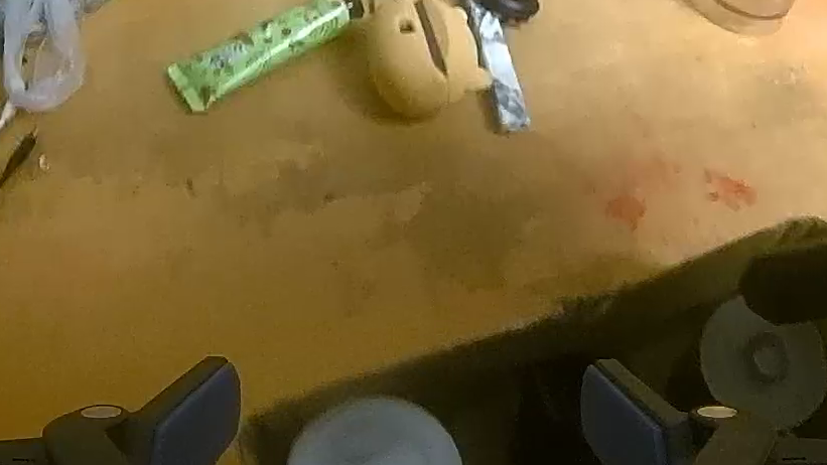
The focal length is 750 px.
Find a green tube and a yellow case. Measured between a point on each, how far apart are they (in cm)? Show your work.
Green tube: pixel (262, 49), depth ≈ 38.7 cm
Yellow case: pixel (414, 58), depth ≈ 35.7 cm
Gap in the image plane ≈ 8.1 cm
Depth gap = 38.7 - 35.7 = 3.0 cm
Total distance = √(gap in the image plane² + depth gap²) = √(8.1² + 3.0²) = 8.6 cm
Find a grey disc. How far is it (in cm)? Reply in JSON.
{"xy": [765, 359], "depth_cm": 26.6}
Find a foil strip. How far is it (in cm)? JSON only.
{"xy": [503, 80], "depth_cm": 39.2}
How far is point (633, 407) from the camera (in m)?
0.114
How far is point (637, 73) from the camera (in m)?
0.415
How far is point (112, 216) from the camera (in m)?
0.343
